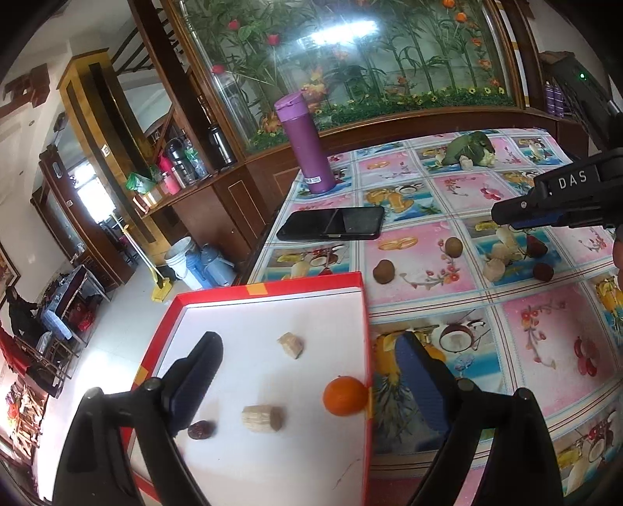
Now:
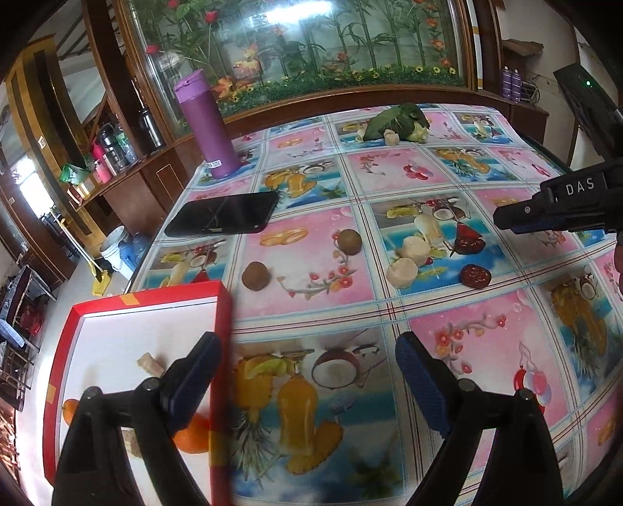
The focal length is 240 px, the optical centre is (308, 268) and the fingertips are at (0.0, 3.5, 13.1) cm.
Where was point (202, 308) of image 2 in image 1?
[337, 298]
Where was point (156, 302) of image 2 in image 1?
[287, 292]
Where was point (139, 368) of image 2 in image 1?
[278, 347]
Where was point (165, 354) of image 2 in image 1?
[301, 336]
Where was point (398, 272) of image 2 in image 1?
[492, 269]
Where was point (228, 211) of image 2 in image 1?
[343, 221]
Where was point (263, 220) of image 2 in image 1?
[378, 230]
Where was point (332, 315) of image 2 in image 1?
[447, 300]
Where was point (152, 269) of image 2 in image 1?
[268, 267]
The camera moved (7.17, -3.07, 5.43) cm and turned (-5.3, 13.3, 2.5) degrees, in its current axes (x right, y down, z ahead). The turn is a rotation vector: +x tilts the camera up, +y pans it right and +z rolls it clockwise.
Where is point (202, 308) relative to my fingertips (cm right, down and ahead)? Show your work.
Match in image 1: (337, 298)
Lens distortion: too large to triangulate
Estimated depth ≈ 21.1 cm
Right of the camera ≈ -10.0 cm
Down from the camera ≈ 3.9 cm
Offset = (right, down, depth) - fingertips = (-10.0, 3.9, 21.1) - (0.0, 3.5, 13.1) = (-10.0, 0.4, 8.0) cm
Would closing now pinch that exact spot? no
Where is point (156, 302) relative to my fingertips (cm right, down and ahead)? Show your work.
Match in image 1: (287, 292)
Lens distortion: too large to triangulate
Estimated depth ≈ 21.5 cm
Right of the camera ≈ -16.0 cm
Down from the camera ≈ 3.6 cm
Offset = (right, down, depth) - fingertips = (-16.0, 3.6, 21.5) - (0.0, 3.5, 13.1) = (-16.0, 0.1, 8.4) cm
Would closing now pinch that exact spot? no
